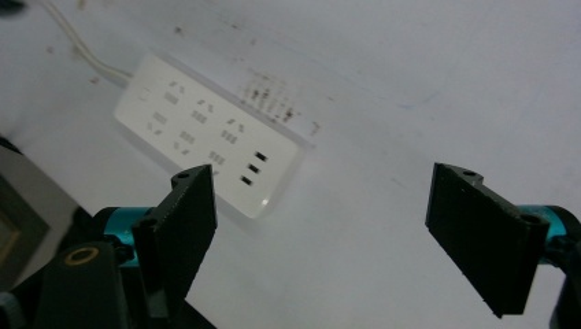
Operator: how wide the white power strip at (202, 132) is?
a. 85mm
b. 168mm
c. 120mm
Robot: a
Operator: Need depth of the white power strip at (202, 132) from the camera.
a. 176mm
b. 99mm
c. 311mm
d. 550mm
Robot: c
